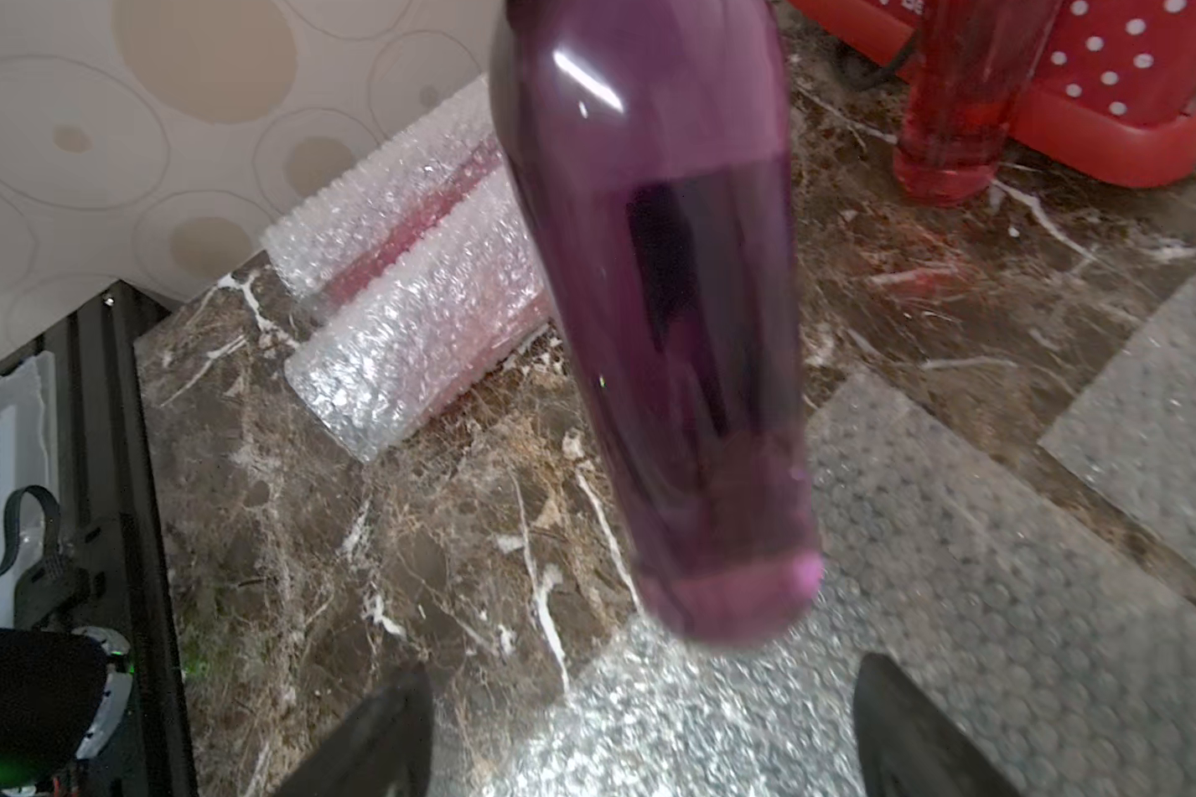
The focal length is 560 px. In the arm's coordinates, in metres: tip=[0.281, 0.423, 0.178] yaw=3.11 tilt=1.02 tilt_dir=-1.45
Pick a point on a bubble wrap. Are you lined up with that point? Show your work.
Bubble wrap: at (434, 323)
Going straight down, the gripper lands at: (734, 714)
Offset right in the picture ≈ -0.134 m
Offset up in the picture ≈ 0.159 m
Picture right, in the arm's axes = (cos(yaw), sin(yaw)) = (cos(3.11), sin(3.11)) = (-1.000, 0.032)
Picture up, in the arm's axes = (-sin(yaw), cos(yaw)) = (-0.032, -1.000)
Move = offset right × picture right + offset up × picture up = -0.134 × (-1.000, 0.032) + 0.159 × (-0.032, -1.000) = (0.129, -0.163) m
Goal = tip + move = (0.281, 0.423) + (0.129, -0.163) = (0.410, 0.260) m
Length of the move = √(0.129² + (-0.163)²) = 0.208 m
Lined up (within 0.02 m)? 0.208 ≥ 0.02, so no
